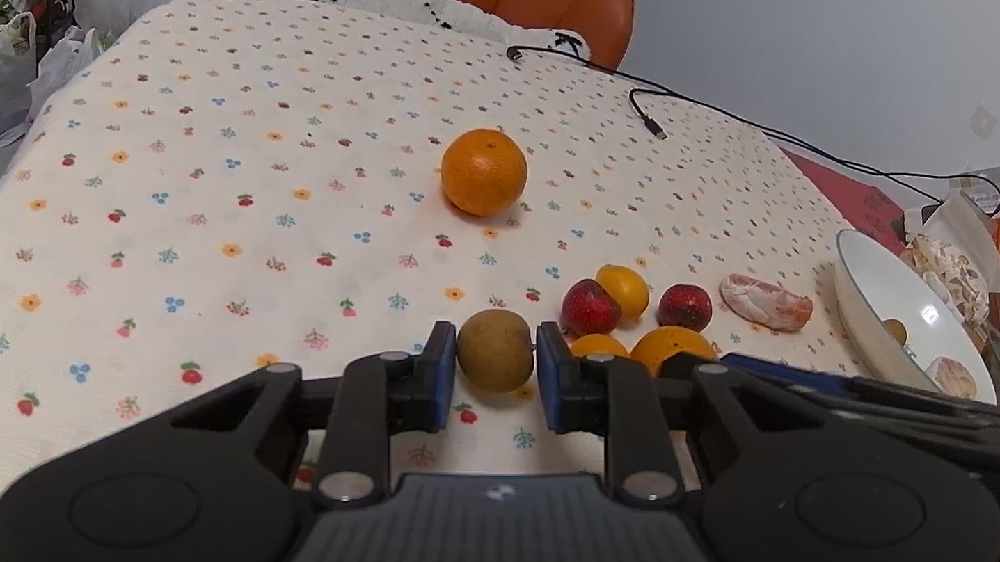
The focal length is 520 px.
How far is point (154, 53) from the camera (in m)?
0.262
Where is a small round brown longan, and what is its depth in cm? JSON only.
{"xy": [494, 339], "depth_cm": 14.9}
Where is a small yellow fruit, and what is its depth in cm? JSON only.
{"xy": [621, 282], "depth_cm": 22.4}
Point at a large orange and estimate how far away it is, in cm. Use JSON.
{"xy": [482, 163], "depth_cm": 23.7}
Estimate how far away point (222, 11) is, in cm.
34.5
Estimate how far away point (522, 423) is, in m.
0.168
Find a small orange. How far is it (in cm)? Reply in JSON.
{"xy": [664, 342], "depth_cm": 17.8}
